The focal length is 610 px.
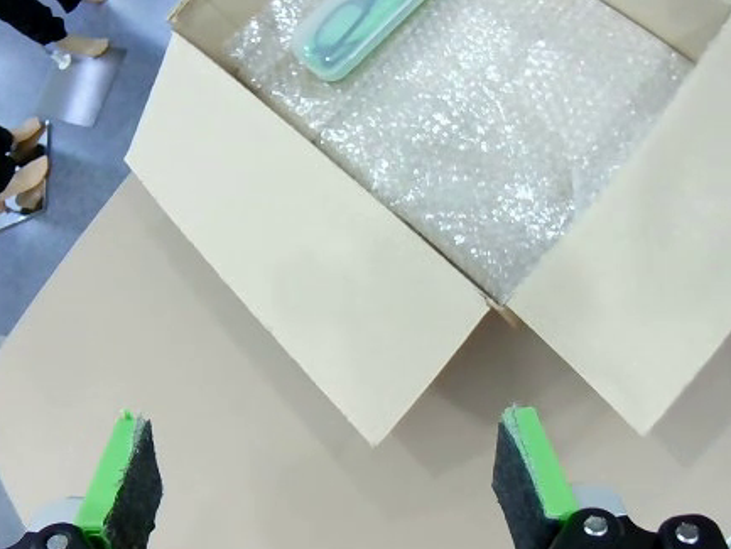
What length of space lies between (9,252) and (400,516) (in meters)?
1.952

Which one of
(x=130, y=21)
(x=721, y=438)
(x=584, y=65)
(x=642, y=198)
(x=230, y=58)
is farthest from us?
(x=130, y=21)

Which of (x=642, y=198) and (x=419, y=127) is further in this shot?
(x=419, y=127)

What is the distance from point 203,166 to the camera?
0.462m

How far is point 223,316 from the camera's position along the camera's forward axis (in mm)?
514

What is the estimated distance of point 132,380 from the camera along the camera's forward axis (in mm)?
535

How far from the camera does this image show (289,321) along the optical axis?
42.3cm

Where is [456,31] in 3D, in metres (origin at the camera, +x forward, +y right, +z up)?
(0.475, 0.078, 0.199)

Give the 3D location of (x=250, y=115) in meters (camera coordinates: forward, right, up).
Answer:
(0.428, -0.082, 0.115)

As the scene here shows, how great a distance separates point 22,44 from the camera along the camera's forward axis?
2154 millimetres

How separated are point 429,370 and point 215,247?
0.197 meters

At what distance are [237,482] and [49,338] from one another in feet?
0.880

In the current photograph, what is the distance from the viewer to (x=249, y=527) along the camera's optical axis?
469 millimetres

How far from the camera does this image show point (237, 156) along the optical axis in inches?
17.27

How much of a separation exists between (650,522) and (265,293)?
32.0 cm

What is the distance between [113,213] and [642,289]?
0.492m

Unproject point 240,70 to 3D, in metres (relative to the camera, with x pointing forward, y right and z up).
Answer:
(0.530, -0.112, 0.187)

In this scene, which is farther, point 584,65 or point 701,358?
point 584,65

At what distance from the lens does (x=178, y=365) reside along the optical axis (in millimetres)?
521

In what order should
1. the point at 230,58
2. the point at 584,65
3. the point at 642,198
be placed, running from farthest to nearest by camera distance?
the point at 230,58, the point at 584,65, the point at 642,198

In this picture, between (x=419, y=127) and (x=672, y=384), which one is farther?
(x=419, y=127)

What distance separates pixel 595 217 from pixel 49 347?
0.537 metres

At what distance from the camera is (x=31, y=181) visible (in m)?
1.842
